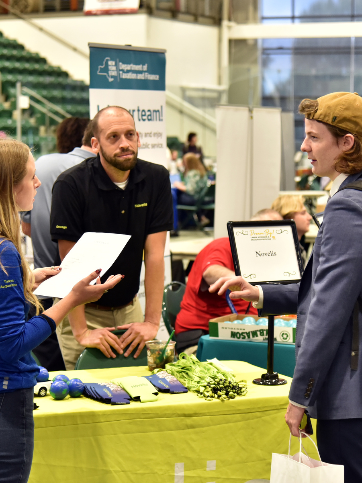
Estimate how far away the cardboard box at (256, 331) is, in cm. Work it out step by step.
Edge pixels: (209, 324), (295, 331)
True size ≈ 37.2 cm
Size in the image = sqrt((295 - 209)^2 + (331 - 324)^2) = 86 px
Focal length ≈ 760 px
Distance = focal length * true size / size in the image = 760 * 37.2 / 86 = 328.7 cm
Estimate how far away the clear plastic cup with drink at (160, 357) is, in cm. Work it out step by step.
Edge pixels: (152, 340), (152, 370)
True size ≈ 11.1 cm
Size in the image = 370 - 340 = 30 px
Distance = focal length * true size / size in the image = 760 * 11.1 / 30 = 281.2 cm
